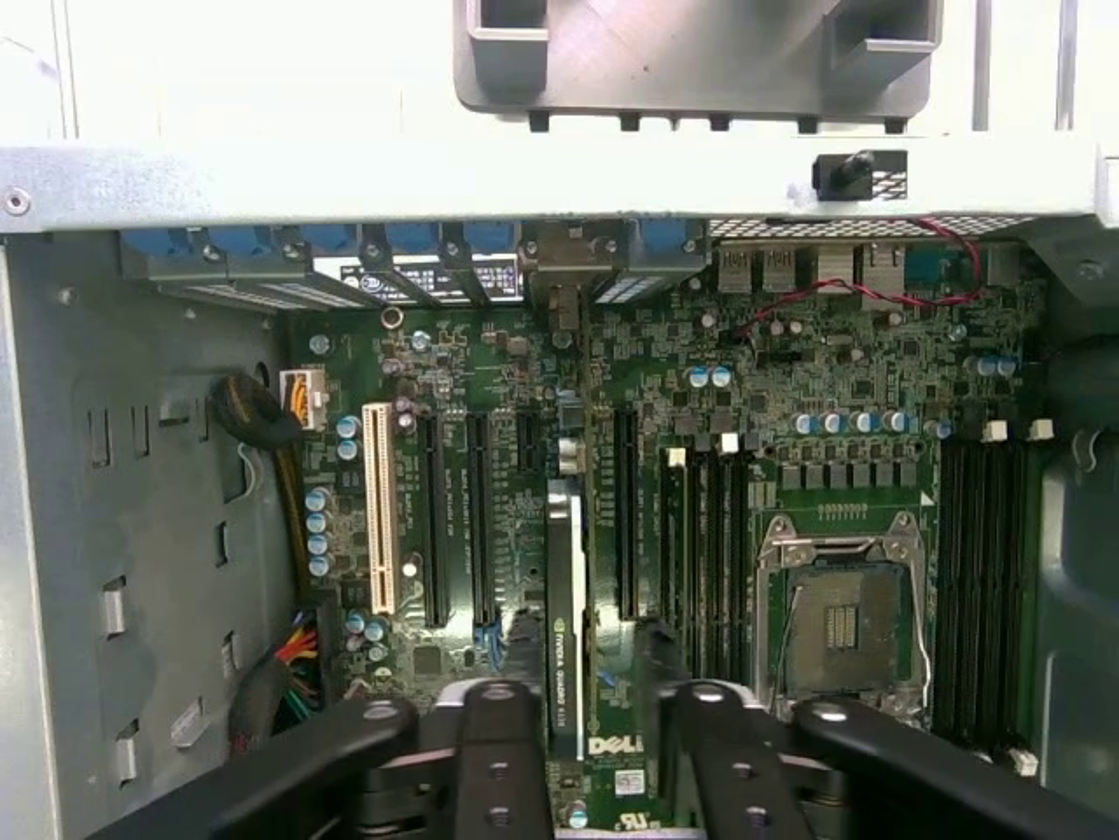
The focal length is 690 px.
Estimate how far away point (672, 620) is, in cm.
29.8
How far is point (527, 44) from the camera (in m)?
0.257
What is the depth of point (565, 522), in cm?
22.3
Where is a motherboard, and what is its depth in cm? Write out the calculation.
Position in the image: (731, 464)
Edge pixels: (337, 595), (1021, 477)
Size in pixels = sqrt((1021 - 337)^2 + (595 - 477)^2) = 694 px
True size ≈ 30.0 cm
Depth = focal length * true size / size in pixels = 690 * 30.0 / 694 = 29.8 cm
